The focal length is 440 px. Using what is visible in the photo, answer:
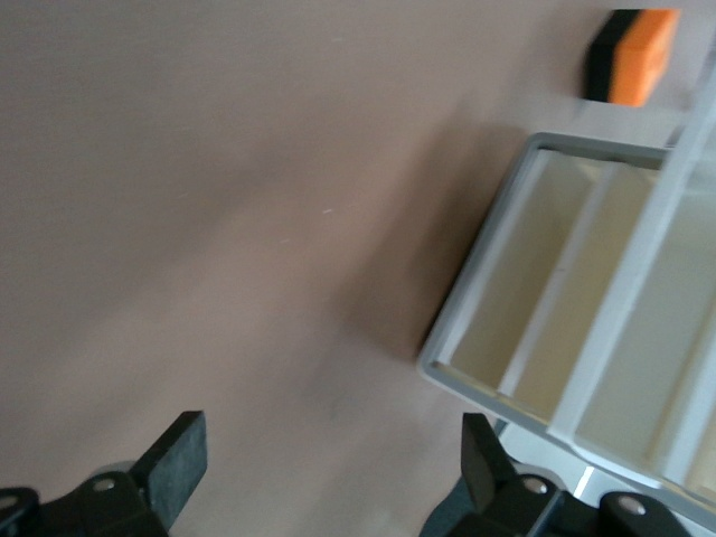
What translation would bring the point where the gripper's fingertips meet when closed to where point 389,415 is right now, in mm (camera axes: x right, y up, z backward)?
(40, -89, -295)

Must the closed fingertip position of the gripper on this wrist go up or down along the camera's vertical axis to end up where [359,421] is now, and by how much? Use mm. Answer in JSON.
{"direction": "down", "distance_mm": 79}

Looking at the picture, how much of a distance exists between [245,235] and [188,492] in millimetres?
133

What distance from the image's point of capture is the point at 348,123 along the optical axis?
26.1 centimetres

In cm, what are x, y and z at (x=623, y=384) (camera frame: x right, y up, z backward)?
(22.1, -9.3, -36.2)

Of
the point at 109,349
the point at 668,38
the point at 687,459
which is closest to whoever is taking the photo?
the point at 109,349

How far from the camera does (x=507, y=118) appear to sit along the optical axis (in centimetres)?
40.8

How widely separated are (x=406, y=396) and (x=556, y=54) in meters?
0.389

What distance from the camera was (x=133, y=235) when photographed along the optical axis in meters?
0.190

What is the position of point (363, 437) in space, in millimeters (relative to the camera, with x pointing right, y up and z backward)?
(2, -165, -433)

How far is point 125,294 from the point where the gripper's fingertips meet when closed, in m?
0.115

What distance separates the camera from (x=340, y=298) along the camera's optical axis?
32.0 cm

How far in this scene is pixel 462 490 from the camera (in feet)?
2.701

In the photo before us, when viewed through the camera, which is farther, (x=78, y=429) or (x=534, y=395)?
(x=534, y=395)

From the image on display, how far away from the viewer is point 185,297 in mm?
221

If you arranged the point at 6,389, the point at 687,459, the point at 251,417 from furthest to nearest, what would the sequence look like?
1. the point at 687,459
2. the point at 251,417
3. the point at 6,389

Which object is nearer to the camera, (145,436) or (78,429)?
(78,429)

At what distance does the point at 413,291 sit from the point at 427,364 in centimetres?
8.6

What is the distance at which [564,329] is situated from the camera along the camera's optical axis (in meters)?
0.398

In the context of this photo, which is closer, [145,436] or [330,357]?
[145,436]

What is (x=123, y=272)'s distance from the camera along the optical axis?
19.2cm

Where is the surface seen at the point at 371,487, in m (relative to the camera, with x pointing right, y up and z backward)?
(0.012, -0.247, -0.499)

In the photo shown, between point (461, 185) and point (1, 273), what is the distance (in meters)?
0.331

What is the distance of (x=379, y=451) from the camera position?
1.565ft

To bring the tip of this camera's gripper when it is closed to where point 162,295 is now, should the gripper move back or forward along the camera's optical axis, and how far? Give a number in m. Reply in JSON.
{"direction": "forward", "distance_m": 0.047}

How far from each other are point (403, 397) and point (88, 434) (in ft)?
1.051

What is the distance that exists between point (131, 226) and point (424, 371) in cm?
31.9
